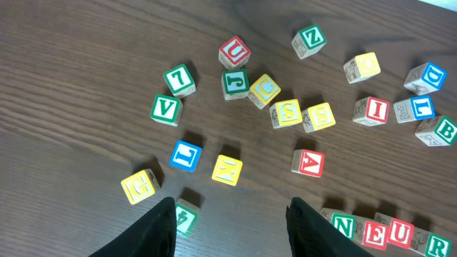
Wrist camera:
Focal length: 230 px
Measured from the camera, the yellow cube located at x=227, y=168 is 27.4 cm away.
The distance between the lens and the red-faced cube located at x=233, y=51 is 29.3 cm.
Lining up the fingers on the red-faced cube located at x=233, y=51 means moving them 0.5 cm to the right and 3.1 cm up.
